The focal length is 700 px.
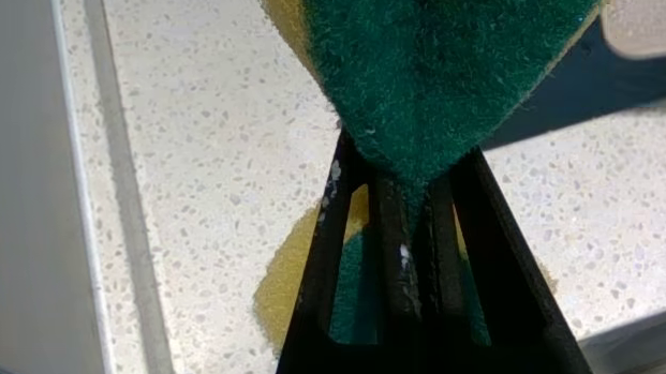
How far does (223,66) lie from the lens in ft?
1.249

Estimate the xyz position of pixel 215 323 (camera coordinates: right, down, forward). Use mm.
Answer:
(-54, 62, 322)

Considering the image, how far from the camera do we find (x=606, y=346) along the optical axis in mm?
329

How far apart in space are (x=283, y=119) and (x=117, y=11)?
0.421ft

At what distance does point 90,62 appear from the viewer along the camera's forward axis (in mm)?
337

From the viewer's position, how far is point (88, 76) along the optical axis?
33.3cm

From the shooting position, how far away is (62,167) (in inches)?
11.61

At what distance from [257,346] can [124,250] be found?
0.241ft

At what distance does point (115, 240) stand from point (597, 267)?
216 millimetres

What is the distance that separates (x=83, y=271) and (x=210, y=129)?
0.362 ft

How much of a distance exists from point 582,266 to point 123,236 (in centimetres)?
20.6

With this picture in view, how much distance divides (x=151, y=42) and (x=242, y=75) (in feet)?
0.196

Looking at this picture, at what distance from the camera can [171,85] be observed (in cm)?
37.9

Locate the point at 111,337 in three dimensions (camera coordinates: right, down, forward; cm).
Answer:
(-8.7, 5.9, 27.7)

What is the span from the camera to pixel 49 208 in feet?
0.888

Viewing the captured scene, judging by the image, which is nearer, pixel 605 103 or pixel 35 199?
pixel 35 199

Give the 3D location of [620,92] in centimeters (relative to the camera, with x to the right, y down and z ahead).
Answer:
(15.1, -5.0, 36.3)

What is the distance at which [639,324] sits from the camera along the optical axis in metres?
0.315

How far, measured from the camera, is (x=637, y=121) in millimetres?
351

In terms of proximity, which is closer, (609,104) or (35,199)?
(35,199)
